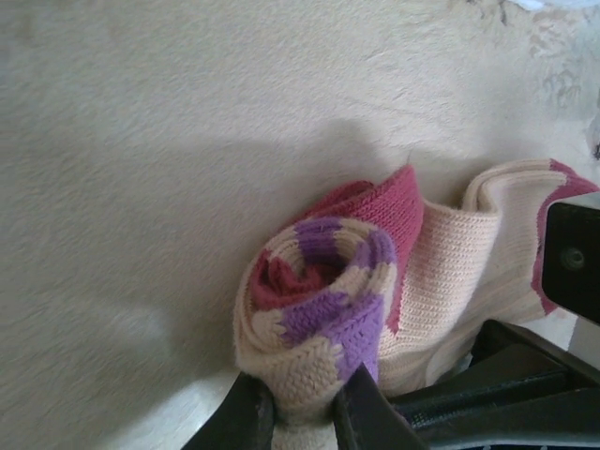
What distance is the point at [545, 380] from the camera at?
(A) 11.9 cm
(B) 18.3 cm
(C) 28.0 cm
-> A
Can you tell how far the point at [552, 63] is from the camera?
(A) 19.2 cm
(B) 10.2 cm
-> A
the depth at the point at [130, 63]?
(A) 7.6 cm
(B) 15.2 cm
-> A
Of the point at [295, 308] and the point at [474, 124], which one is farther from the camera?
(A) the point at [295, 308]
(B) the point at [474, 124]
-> B
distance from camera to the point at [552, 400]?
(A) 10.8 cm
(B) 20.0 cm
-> A
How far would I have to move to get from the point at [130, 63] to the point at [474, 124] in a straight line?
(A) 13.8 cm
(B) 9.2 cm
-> A
